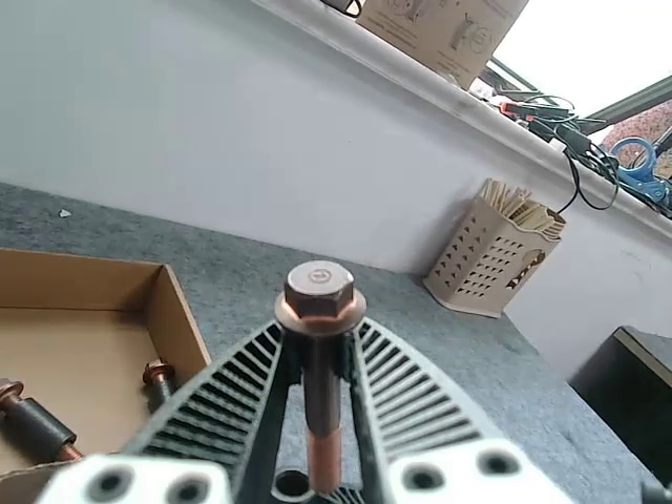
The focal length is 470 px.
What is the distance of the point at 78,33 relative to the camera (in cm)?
38.6

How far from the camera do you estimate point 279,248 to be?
59.8cm

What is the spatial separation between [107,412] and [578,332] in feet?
3.116

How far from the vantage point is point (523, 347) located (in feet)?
2.403

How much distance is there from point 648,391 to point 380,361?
4.007ft

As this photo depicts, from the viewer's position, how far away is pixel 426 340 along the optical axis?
0.588 meters

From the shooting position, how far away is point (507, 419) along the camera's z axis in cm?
52.6

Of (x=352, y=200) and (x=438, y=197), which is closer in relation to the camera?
(x=352, y=200)

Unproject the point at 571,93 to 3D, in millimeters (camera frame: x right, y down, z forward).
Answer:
(611, -413, 1232)

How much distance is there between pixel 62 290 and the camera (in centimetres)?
33.4

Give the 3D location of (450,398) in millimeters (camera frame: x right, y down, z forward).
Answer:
(22, 28, 93)

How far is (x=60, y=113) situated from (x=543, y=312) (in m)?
0.822

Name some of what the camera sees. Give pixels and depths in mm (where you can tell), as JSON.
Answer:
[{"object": "white wall", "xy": [209, 117], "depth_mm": 469}, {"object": "ledge", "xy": [420, 83], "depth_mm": 510}, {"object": "window", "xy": [588, 47]}, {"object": "dark cabinet", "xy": [635, 398], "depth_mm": 1085}]

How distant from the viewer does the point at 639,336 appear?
1.035 m

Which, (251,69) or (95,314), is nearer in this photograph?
(95,314)

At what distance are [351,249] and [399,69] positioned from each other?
24.7 centimetres

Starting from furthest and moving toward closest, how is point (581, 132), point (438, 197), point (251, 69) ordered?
point (581, 132)
point (438, 197)
point (251, 69)

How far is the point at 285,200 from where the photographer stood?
560mm
